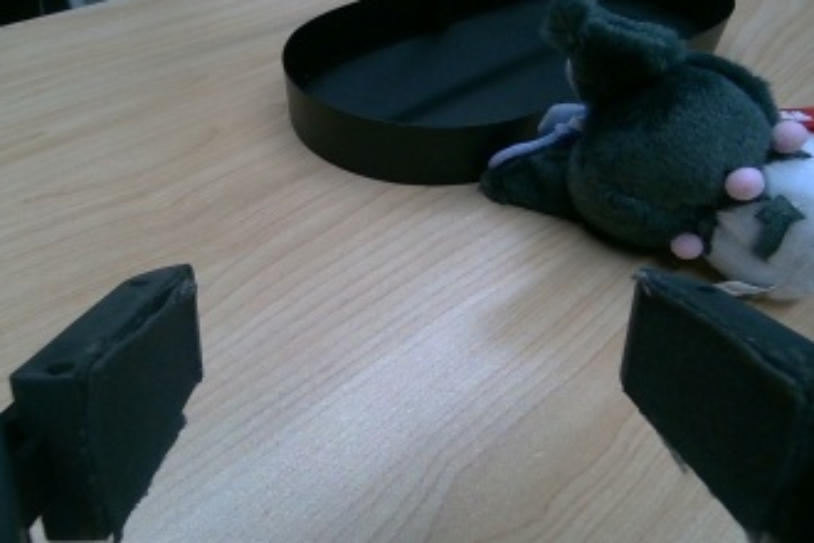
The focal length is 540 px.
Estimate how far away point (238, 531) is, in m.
0.142
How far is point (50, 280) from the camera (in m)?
0.209
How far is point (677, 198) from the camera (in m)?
0.179
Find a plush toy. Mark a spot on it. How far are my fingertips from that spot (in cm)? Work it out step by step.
Where the fingertips would meet: at (406, 300), depth ≈ 11.4 cm
Plush toy: at (669, 161), depth ≈ 17.3 cm
Ahead = object depth − fingertip depth = 17.3 − 11.4 = 5.9 cm
Right of the fingertips ≈ 9.1 cm
Down from the fingertips ≈ -4.1 cm
Distance = √(ahead² + right² + down²) = √(5.9² + 9.1² + (-4.1)²) = 11.6 cm
